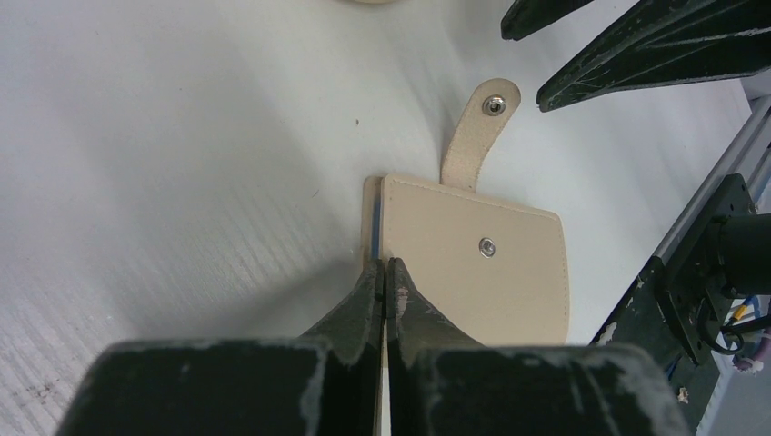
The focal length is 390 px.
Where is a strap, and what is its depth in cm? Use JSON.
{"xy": [488, 113], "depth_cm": 17.7}
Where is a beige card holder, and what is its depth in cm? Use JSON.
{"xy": [477, 244], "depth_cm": 17.6}
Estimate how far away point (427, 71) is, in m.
0.19
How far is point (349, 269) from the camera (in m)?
0.16
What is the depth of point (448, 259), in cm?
16.8
